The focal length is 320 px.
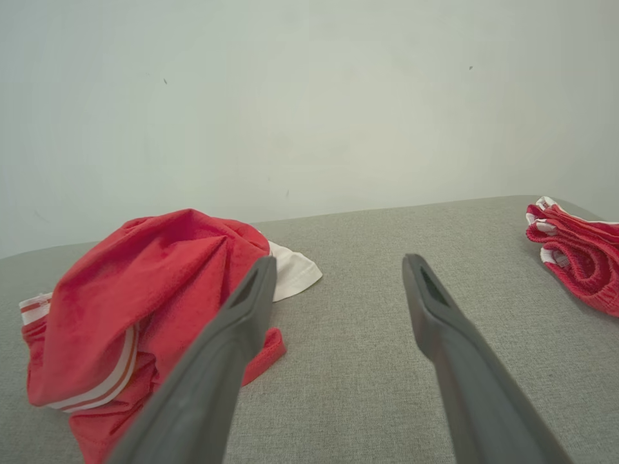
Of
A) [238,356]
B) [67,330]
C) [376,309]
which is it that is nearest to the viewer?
[238,356]

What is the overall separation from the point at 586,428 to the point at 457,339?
18.3 cm

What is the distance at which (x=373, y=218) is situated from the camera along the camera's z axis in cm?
46.9

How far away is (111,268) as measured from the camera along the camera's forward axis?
0.233 meters

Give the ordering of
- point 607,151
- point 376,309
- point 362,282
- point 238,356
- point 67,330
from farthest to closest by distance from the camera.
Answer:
1. point 607,151
2. point 362,282
3. point 376,309
4. point 67,330
5. point 238,356

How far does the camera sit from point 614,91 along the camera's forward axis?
0.529 meters

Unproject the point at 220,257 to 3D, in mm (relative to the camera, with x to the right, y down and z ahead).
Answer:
(-62, 18, 235)

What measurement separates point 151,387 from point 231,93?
55.8cm

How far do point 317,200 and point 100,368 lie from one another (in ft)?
1.778

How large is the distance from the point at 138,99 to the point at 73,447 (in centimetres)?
62.3

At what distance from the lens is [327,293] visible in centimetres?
30.6

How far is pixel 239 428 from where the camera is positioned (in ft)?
0.677

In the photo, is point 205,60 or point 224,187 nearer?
point 205,60

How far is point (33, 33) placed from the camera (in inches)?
25.59

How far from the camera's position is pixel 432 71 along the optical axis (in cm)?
57.3

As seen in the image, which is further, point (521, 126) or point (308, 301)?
point (521, 126)

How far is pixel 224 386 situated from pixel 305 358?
0.609ft

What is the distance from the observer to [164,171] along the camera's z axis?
71.5 centimetres

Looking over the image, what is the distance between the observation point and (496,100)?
0.571 m

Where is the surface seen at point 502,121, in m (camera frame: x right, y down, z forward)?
(0.374, -0.217, 0.582)

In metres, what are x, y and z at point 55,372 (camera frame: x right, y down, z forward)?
(-0.156, 0.087, 0.203)

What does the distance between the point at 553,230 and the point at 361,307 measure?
206 mm

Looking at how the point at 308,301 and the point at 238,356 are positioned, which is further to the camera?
the point at 308,301
